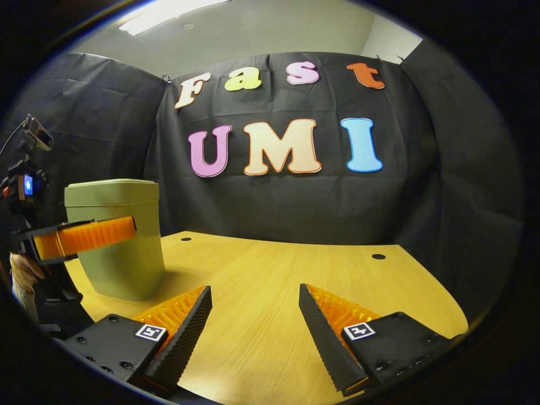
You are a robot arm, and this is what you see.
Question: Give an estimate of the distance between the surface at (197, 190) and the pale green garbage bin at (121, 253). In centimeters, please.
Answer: around 72.8 cm

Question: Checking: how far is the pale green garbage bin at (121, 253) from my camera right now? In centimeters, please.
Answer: around 24.8 cm

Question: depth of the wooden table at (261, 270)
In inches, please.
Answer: around 20.5 in

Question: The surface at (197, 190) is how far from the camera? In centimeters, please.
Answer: around 94.4 cm

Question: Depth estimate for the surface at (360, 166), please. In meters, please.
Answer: around 0.700 m

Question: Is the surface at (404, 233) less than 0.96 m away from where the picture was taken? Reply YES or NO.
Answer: YES

